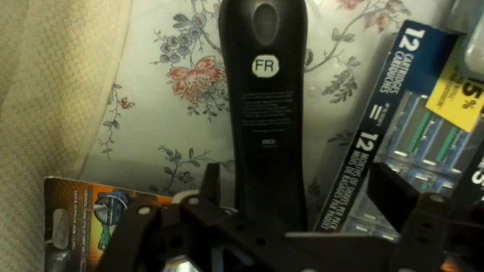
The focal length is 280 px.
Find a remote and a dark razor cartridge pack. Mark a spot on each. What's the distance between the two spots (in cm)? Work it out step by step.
Remote: pixel (266, 113), depth ≈ 16.2 cm
Dark razor cartridge pack: pixel (359, 151), depth ≈ 16.9 cm
Difference in the image plane ≈ 6.1 cm
Depth difference = 16.9 - 16.2 = 0.7 cm
Straight-line distance = √(difference in the image plane² + depth difference²) = √(6.1² + 0.7²) = 6.1 cm
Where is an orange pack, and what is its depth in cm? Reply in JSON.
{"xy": [90, 204], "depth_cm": 18.8}
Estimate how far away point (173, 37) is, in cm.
18.2
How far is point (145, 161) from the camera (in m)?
0.21
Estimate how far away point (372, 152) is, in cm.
16.8
